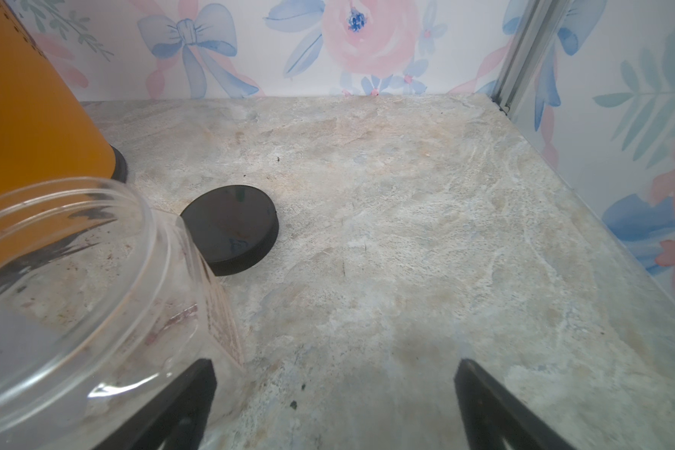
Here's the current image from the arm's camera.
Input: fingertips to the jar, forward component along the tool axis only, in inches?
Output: 4.4 in
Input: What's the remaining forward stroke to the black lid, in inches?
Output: 5.8 in
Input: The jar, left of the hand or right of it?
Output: left
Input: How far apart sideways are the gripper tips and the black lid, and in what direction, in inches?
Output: 3.9 in to the left
